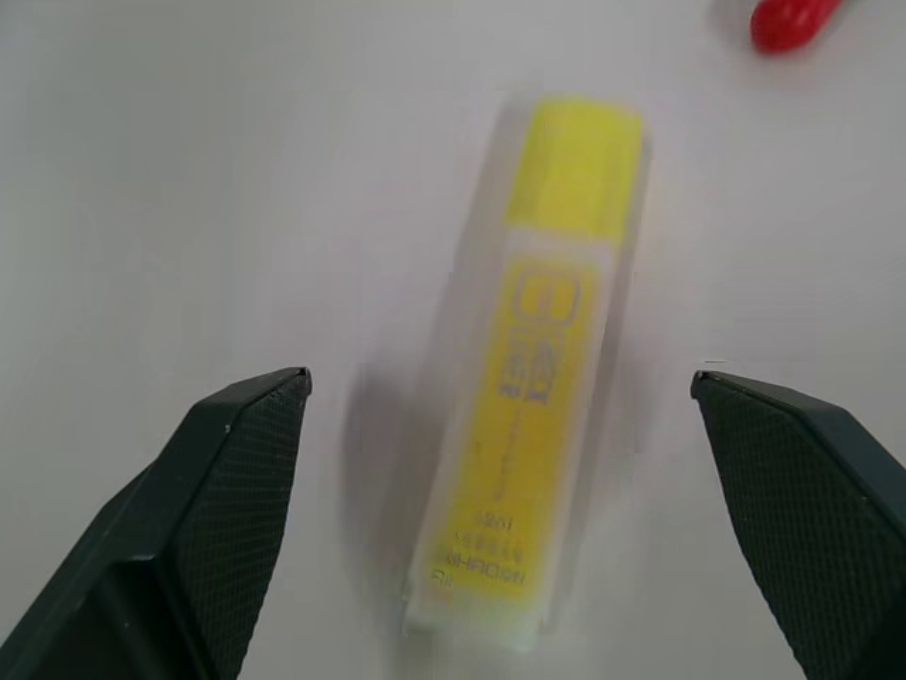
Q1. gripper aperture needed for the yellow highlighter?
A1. The yellow highlighter: about 0.022 m.

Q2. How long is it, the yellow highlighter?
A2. I'd guess 0.111 m.

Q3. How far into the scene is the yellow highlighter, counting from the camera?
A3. 0.098 m, roughly.

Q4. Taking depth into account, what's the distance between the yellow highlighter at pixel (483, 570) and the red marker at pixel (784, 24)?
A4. Looks like 0.142 m.

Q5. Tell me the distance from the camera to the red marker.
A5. About 0.132 m from the camera.

